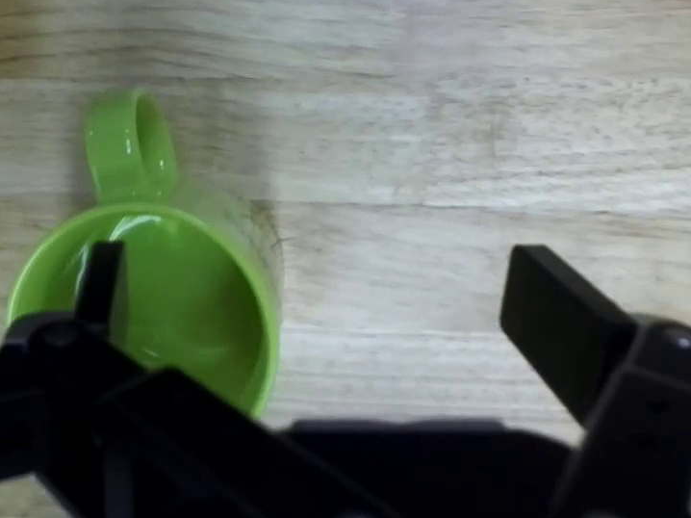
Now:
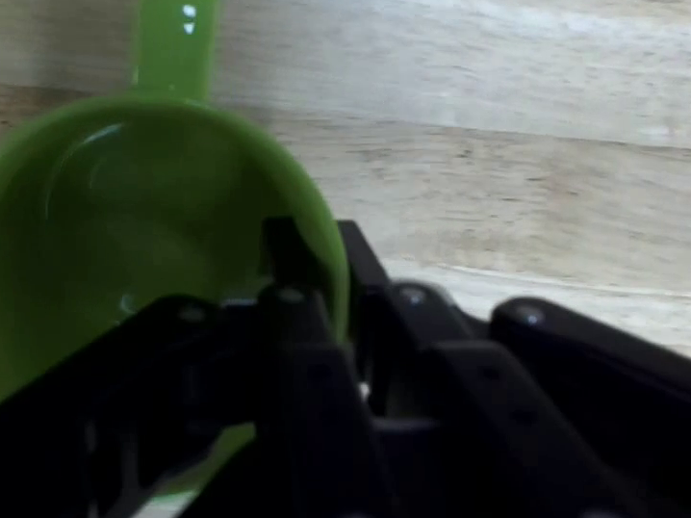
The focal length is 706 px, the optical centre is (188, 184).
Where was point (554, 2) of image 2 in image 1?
[286, 85]
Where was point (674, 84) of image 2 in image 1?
[396, 148]
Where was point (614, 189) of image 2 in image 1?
[354, 243]
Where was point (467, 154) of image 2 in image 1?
hidden
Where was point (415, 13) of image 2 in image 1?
[170, 104]
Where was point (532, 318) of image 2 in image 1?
on the gripper
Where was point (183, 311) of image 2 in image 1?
on the gripper
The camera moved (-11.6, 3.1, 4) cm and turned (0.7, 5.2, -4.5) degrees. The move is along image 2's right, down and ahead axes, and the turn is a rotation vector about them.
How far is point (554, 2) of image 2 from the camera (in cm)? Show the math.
Same point in image 1: (286, 85)
Lens distortion: small
Corrected for the turn = (286, 85) rotated by (-0.7, -5.2, 4.5) degrees = (228, 100)
Parallax in x = 228 − 554 = -326 px
Pixels from centre = 228 − 188 = 40 px
Depth = (focal length × move right − pixels from centre × move ahead) / parallax = (706 × (-11.6) − 40 × 4) / (-326) = (-8189.6 − 160) / (-326) = -8349.6 / (-326) = 25.6 cm
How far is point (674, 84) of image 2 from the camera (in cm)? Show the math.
Same point in image 1: (396, 148)
Lens distortion: small
Corrected for the turn = (396, 148) rotated by (-0.7, -5.2, 4.5) degrees = (330, 171)
Parallax in x = 330 − 674 = -344 px
Pixels from centre = 330 − 188 = 142 px
Depth = (focal length × move right − pixels from centre × move ahead) / parallax = (706 × (-11.6) − 142 × 4) / (-344) = (-8189.6 − 568) / (-344) = -8757.6 / (-344) = 25.5 cm
